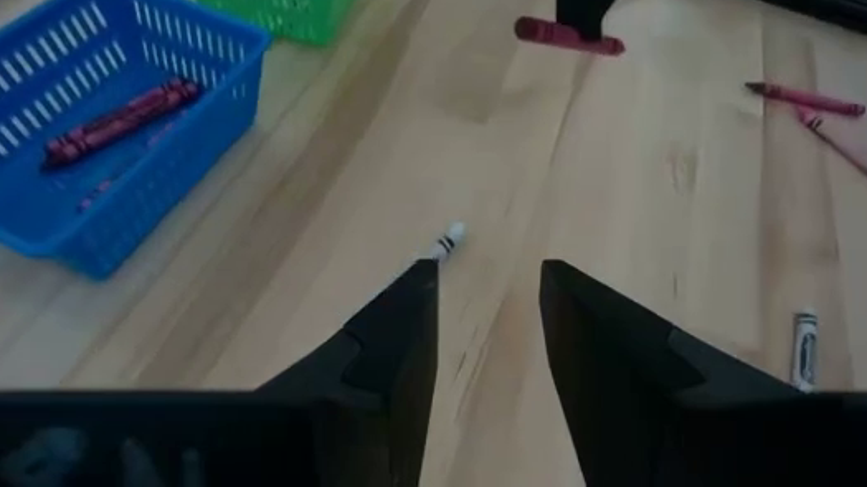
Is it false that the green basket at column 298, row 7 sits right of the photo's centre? Yes
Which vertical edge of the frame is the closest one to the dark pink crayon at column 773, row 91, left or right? Right
